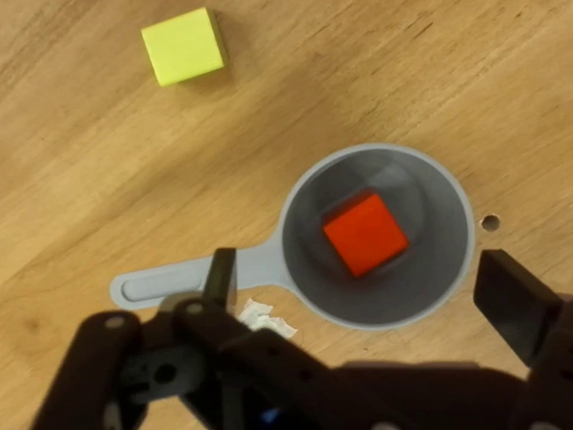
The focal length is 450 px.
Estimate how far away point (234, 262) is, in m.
0.144
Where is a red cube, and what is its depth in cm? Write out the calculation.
Pixel: (365, 234)
Edges: (346, 206), (383, 263)
Span in pixels = √((383 − 346)² + (263 − 206)²) = 68 px
Physical span ≈ 3.6 cm
Distance from the camera = focal length × physical span / span in pixels = 450 × 3.6 / 68 = 23.8 cm
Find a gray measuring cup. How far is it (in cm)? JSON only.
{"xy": [440, 234], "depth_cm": 22.2}
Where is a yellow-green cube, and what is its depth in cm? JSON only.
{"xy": [185, 47], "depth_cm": 21.6}
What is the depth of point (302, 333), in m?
0.272
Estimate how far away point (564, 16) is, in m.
0.227
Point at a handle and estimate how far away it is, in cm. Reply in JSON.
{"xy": [154, 286], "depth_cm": 21.3}
